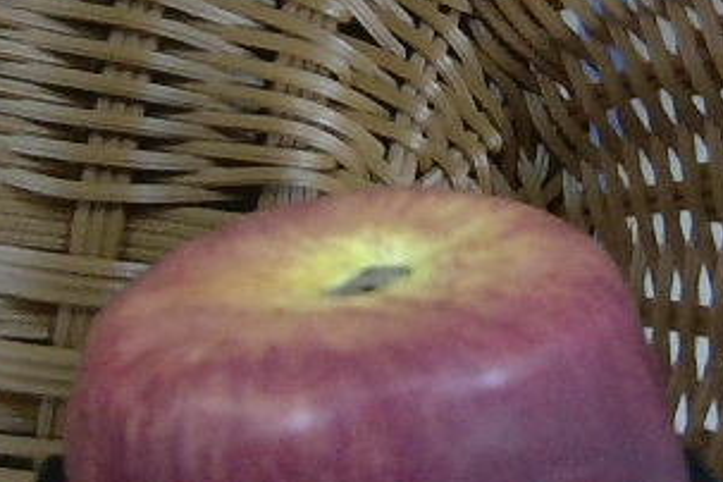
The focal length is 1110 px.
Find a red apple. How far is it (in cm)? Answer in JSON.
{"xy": [371, 437], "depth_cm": 11.7}
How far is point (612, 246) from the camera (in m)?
0.20
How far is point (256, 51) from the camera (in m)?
0.20
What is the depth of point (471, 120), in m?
0.21
